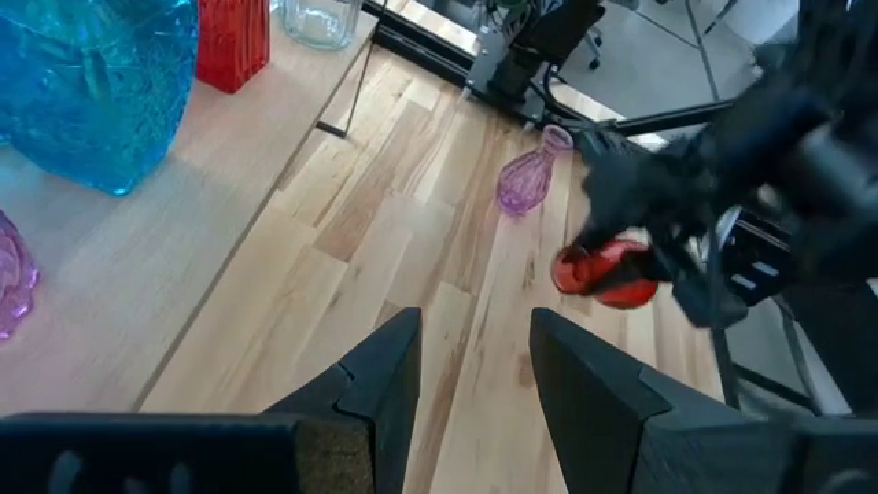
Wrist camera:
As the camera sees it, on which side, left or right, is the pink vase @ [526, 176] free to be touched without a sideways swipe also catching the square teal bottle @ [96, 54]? right
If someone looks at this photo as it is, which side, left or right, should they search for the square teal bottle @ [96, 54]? left
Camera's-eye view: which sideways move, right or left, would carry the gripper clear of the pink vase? left
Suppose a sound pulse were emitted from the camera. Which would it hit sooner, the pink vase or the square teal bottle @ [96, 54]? the square teal bottle
